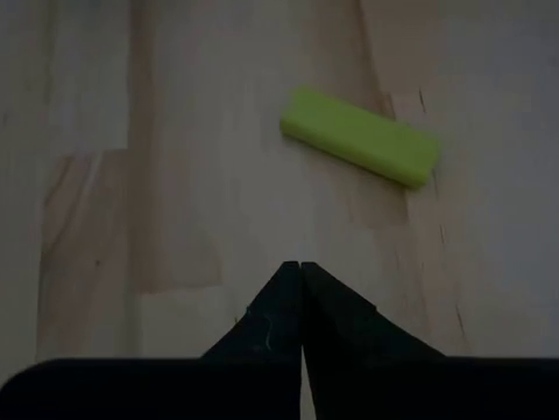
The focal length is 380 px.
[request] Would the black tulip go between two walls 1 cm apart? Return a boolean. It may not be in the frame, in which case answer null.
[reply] null
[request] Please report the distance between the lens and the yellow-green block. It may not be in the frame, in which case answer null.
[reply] 18.0 cm from the camera.
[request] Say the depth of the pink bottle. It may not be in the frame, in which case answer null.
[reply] null
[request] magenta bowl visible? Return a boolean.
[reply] False
